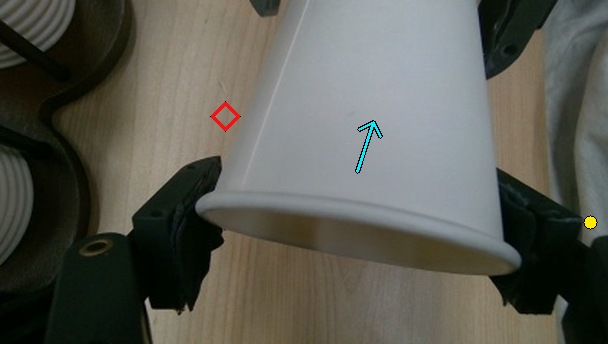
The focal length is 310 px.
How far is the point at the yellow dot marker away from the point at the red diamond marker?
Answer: 214 millimetres
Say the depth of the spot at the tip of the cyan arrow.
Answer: 54 millimetres
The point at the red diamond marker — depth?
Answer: 168 millimetres
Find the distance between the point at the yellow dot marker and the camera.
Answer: 176 millimetres
